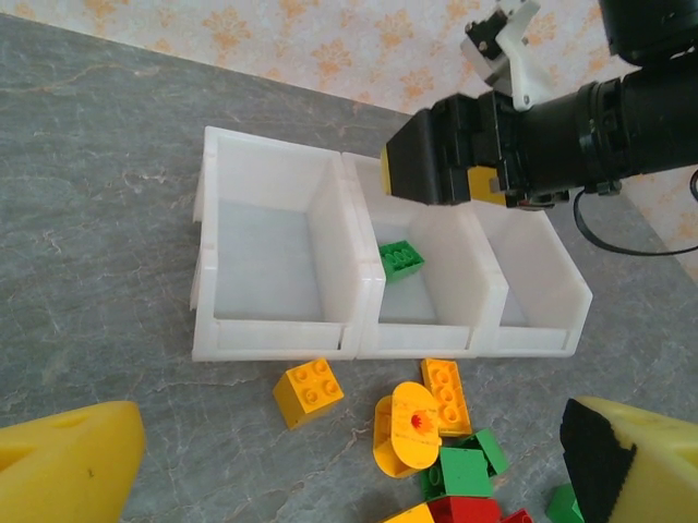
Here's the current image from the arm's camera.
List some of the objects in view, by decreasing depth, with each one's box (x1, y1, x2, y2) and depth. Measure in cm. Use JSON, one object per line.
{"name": "white plastic bin", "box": [464, 202, 592, 357], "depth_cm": 44.9}
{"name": "green toy block", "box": [378, 241, 424, 283], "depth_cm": 41.5}
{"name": "white plastic bin", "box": [342, 154, 508, 358], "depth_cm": 39.5}
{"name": "white plastic bin", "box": [191, 127, 376, 361], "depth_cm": 38.5}
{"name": "green toy block", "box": [455, 428, 509, 477], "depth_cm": 32.8}
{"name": "green toy block", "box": [421, 448, 494, 501], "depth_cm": 30.2}

